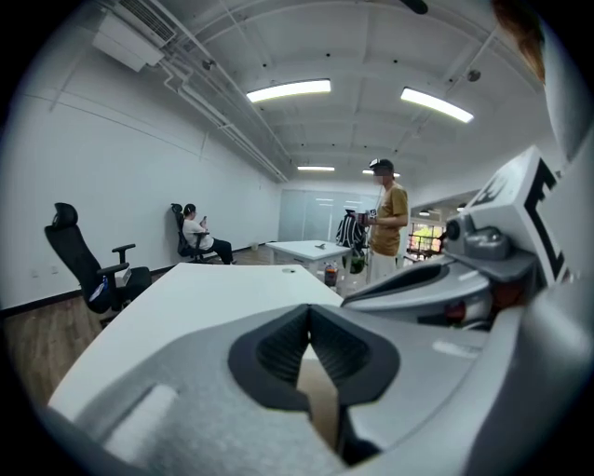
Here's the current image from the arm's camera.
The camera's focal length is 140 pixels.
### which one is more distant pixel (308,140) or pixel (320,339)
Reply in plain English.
Pixel (308,140) is the farther one.

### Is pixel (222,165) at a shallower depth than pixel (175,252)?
No

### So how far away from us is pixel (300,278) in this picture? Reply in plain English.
Around 0.56 m.

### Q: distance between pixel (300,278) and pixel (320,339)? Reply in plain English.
They're about 0.48 m apart.

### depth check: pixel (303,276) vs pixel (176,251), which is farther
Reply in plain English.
Pixel (176,251) sits farther back.

